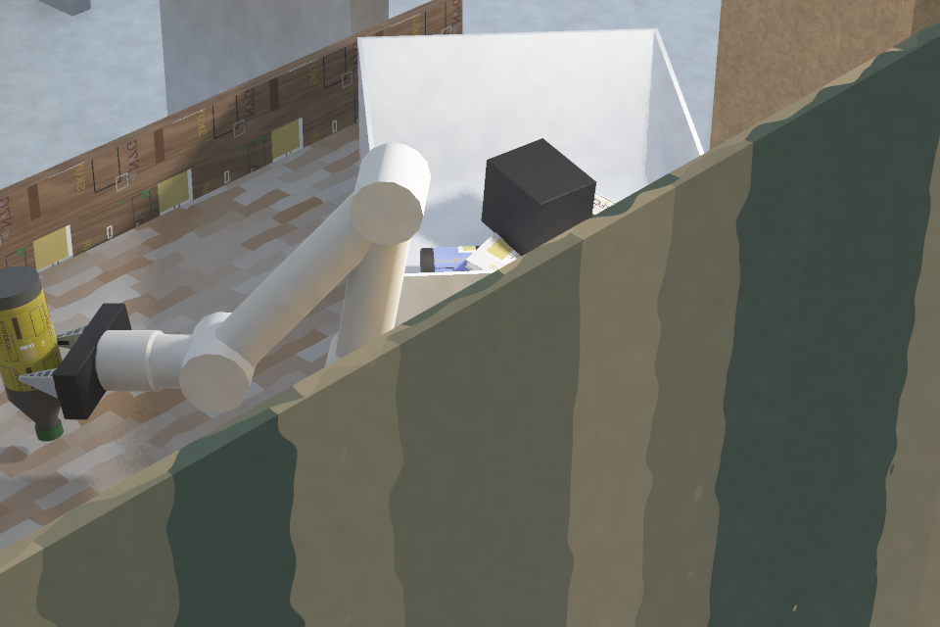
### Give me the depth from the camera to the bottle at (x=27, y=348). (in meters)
~2.38 metres

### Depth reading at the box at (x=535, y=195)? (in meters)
~2.68 metres

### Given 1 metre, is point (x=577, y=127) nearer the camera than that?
No

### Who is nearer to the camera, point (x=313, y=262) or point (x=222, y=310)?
Point (x=313, y=262)

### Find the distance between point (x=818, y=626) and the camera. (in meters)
~2.55 metres

